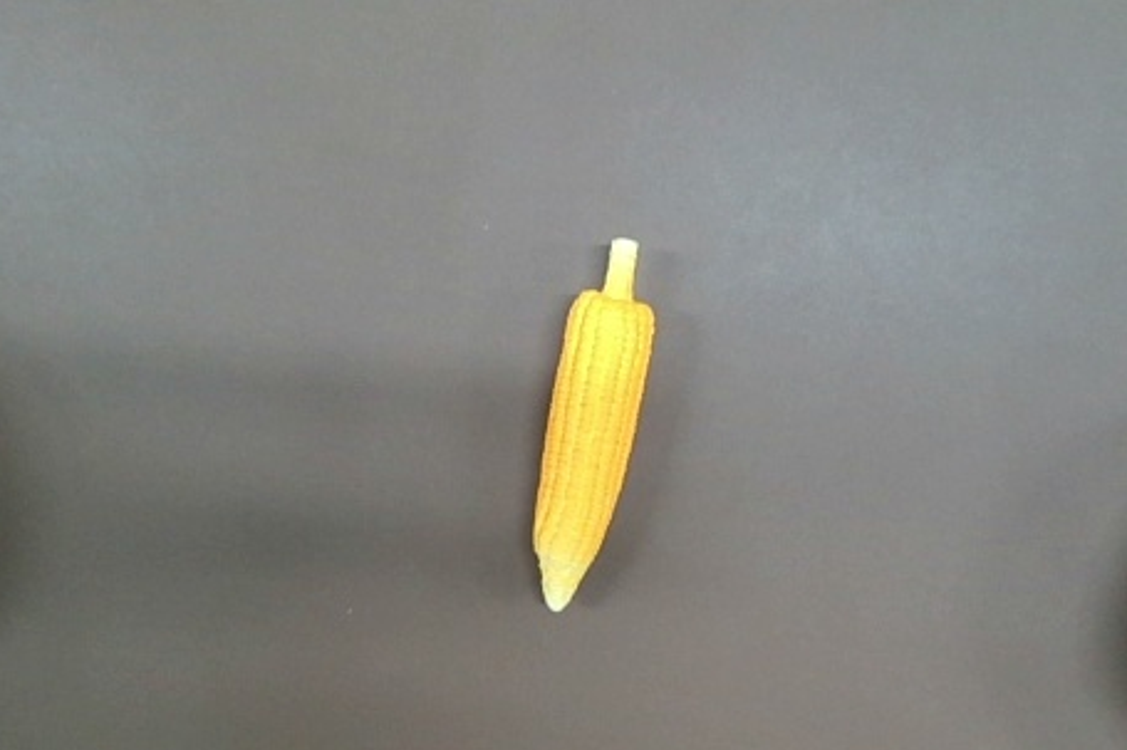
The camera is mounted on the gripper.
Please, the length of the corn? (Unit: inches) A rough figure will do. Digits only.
8
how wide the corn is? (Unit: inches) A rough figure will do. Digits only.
2
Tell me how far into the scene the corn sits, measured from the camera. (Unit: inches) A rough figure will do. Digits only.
20
